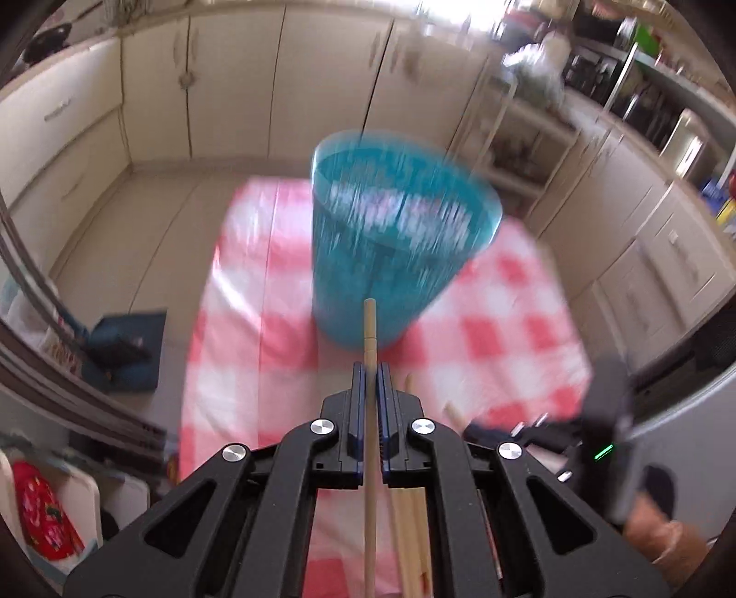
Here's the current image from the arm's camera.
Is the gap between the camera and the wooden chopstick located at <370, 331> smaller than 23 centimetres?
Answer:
Yes
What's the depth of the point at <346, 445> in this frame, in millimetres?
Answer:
~72 millimetres
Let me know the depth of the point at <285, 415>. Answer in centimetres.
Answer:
~21.3 centimetres
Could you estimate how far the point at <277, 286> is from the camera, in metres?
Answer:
~0.284 metres
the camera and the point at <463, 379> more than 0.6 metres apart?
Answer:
No
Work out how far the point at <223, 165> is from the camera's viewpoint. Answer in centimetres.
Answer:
~103.9 centimetres
